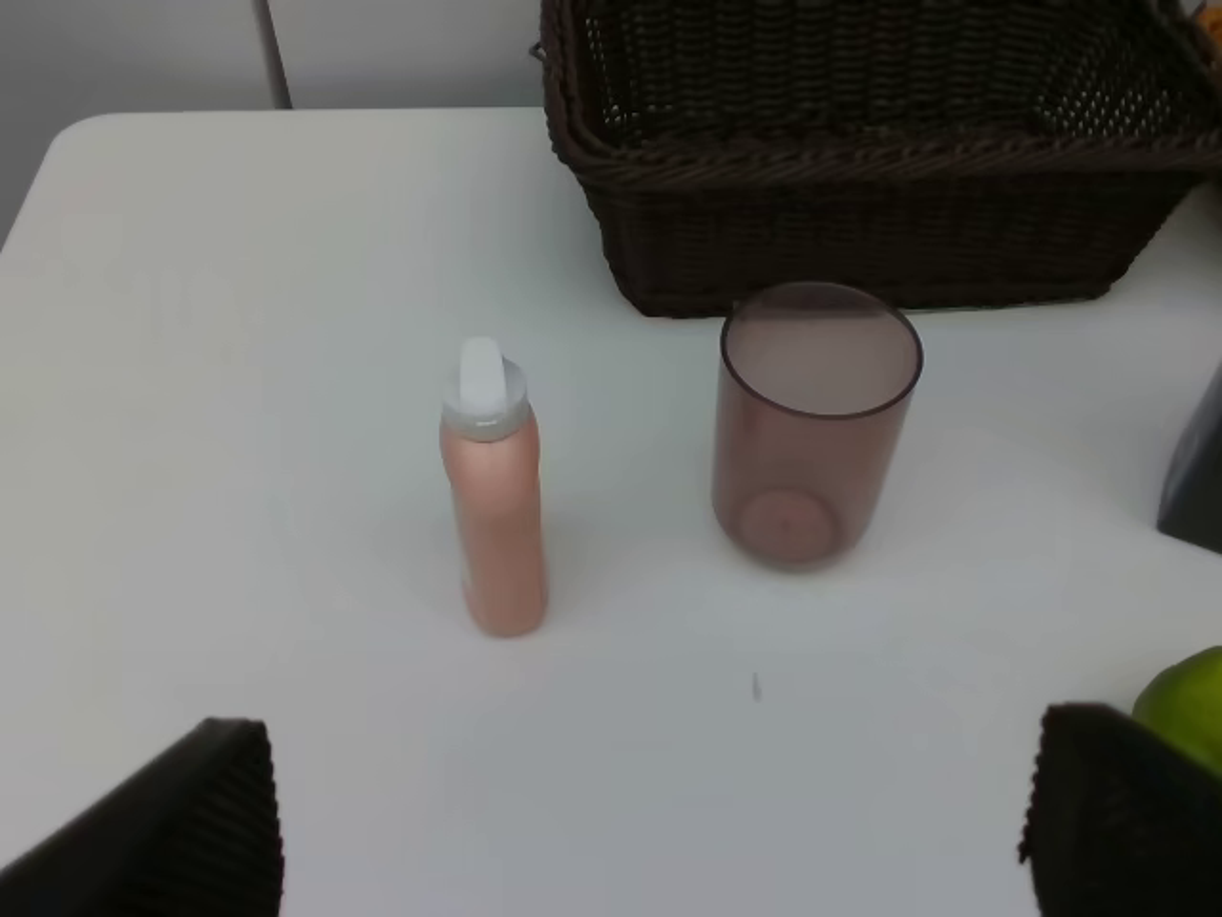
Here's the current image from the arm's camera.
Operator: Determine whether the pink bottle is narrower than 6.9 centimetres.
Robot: yep
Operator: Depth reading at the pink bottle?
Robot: around 38.1 centimetres
